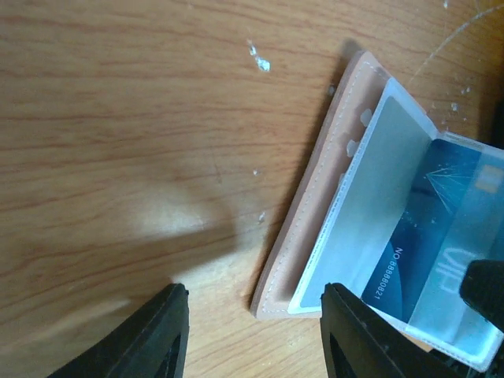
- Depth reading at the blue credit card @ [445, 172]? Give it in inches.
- 5.6 inches
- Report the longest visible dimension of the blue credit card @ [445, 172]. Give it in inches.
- 3.4 inches
